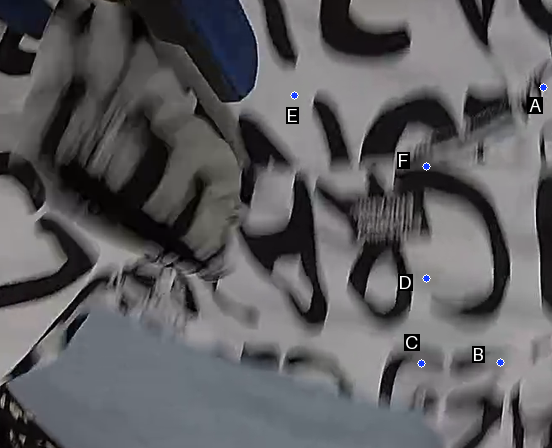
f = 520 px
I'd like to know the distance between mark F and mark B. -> They're about 15.0 cm apart.
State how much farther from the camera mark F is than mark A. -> Close to 4.4 cm.
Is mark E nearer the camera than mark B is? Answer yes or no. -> Yes
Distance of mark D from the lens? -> 29.6 cm.
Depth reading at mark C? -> I'd estimate 33.1 cm.
